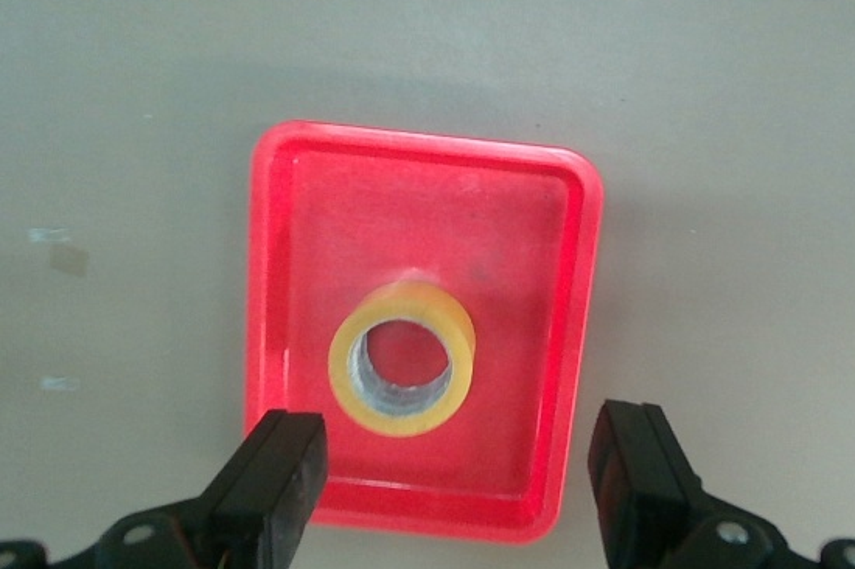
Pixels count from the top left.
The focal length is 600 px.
Q: Could you tell me the width of the tape at [395, 411] in cm? Tell me briefly.
A: Approximately 10.3 cm.
Q: Could a parallel gripper set to 10 cm close around the red tray? True or false?
A: False.
Q: Find the real distance, not the image one, between the red tray at [361, 209] and the tape at [395, 411]. Give it in cm. Tell me briefly.
A: It's about 16.0 cm.
